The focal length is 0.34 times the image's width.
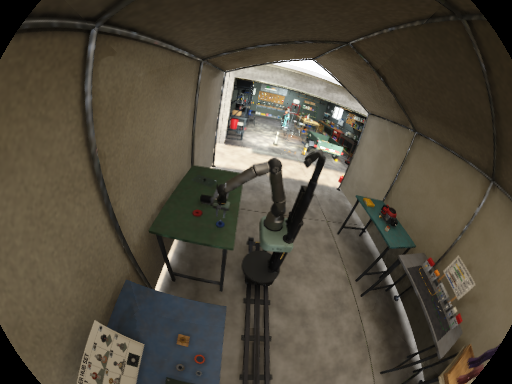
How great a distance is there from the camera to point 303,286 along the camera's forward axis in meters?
1.83

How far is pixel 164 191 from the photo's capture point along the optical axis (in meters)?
1.51

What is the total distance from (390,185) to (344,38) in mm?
2424

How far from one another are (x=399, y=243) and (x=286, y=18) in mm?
2521

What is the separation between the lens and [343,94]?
13.986ft

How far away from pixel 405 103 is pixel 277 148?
461.7 centimetres

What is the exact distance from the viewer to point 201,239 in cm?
113.1

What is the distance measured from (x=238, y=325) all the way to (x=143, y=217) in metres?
1.32

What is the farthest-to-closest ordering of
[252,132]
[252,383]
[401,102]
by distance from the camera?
1. [252,132]
2. [401,102]
3. [252,383]

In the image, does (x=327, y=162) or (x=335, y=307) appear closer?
(x=335, y=307)

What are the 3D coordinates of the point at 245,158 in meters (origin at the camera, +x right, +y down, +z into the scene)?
(-0.283, -0.904, 4.623)

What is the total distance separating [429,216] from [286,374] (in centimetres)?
254.3

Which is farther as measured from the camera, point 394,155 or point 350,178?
point 350,178

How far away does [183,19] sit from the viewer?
1.791ft

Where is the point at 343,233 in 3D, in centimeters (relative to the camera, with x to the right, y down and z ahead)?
(156.5, 74.2, 277.9)

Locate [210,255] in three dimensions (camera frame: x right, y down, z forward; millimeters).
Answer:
(-556, 777, 1979)

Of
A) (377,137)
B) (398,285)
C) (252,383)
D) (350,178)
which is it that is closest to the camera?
(252,383)

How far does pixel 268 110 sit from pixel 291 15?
1170.6cm

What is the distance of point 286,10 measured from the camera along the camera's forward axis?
2.124ft

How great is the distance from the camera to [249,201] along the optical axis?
305.9cm

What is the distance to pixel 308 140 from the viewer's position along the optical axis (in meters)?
6.18

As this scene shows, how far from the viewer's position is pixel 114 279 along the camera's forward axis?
743 mm

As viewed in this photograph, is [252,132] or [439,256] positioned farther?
[252,132]
